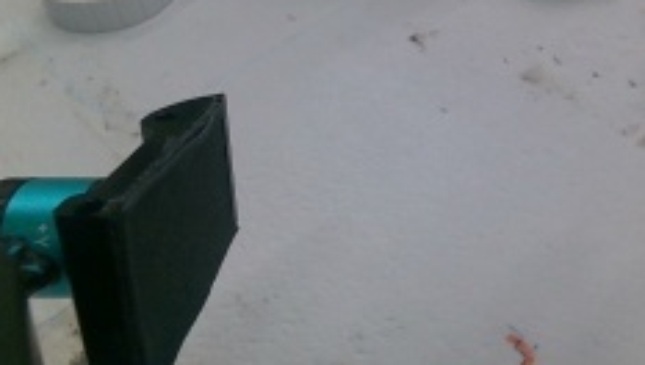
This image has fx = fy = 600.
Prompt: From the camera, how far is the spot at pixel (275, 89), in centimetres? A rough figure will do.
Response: 24 cm

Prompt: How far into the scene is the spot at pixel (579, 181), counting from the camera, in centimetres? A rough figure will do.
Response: 20 cm

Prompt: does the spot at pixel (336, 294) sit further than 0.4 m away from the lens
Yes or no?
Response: no

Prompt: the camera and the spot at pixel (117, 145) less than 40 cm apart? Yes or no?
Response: yes

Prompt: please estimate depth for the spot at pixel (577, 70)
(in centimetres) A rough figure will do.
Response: 23 cm

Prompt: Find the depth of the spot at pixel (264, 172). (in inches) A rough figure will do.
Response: 8 in

